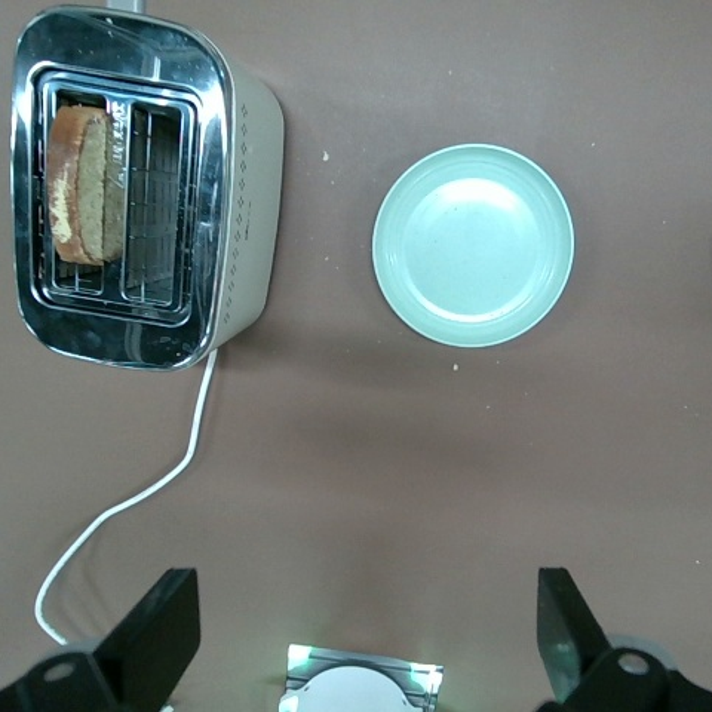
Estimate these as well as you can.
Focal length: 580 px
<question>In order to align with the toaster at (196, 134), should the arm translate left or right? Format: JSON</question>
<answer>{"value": "left"}</answer>
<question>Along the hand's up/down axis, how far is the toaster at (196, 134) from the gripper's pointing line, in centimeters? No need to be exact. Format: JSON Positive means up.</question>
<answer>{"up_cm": 20}</answer>
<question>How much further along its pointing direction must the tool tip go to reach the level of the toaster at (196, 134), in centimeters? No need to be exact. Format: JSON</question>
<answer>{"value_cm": 25}</answer>
